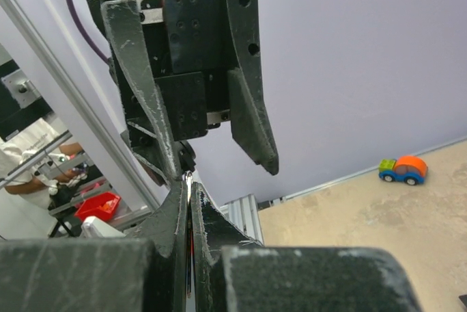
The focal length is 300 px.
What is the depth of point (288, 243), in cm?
75.3
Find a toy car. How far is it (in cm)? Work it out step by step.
Pixel: (407, 170)
Opposite edges: (403, 157), (403, 181)
Size in pixels = 181 - 157 = 24 px
Actual size ~ 6.1 cm
Distance from the camera = focal length * actual size / size in pixels = 300 * 6.1 / 24 = 76.2 cm
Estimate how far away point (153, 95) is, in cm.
17.1
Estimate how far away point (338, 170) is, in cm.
88.3
